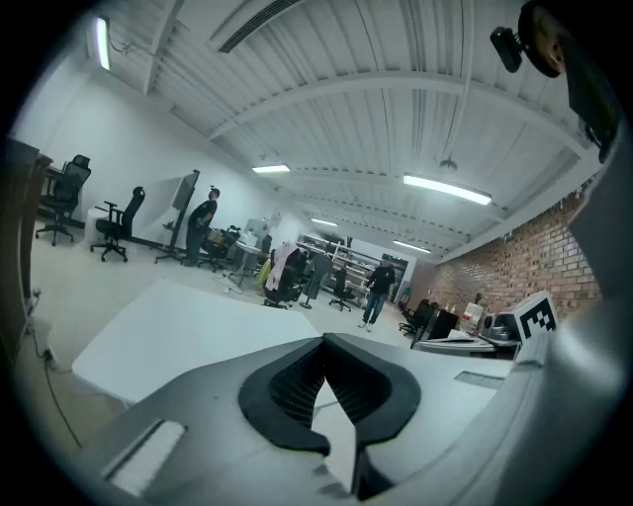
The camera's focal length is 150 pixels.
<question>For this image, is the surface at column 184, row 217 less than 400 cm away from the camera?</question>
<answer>yes</answer>
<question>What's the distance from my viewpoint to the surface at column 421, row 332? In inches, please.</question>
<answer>Somewhere near 98.9 in.</answer>
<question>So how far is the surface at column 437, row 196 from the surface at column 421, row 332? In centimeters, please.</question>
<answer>I'd say 263.9 cm.</answer>
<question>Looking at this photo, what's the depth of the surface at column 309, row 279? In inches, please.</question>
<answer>Roughly 120.4 in from the viewpoint.</answer>
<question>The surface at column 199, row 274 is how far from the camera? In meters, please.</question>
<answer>2.234 m, roughly.</answer>
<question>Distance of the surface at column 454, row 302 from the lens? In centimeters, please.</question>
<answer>Close to 227.3 cm.</answer>
